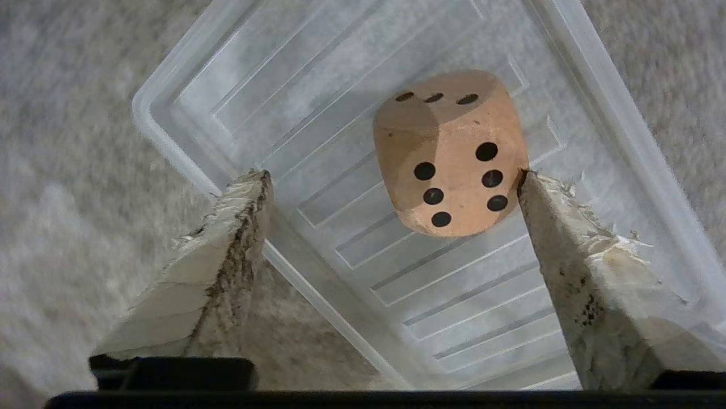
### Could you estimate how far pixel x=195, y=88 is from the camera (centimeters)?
Around 18.1 cm

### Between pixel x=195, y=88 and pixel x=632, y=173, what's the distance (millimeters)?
Around 207 mm

